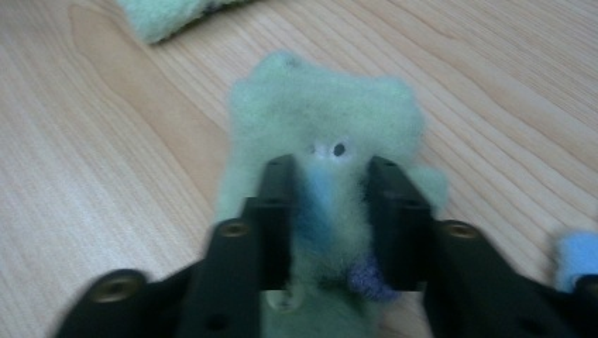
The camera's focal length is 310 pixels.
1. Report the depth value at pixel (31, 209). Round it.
11 cm
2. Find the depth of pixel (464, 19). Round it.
16 cm
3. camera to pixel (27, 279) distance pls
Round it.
10 cm
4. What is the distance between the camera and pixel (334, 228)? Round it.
8 cm
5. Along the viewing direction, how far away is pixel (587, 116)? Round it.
14 cm
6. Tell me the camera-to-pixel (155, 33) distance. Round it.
14 cm
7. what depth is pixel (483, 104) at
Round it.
14 cm
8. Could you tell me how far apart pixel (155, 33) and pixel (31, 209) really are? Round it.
9 cm
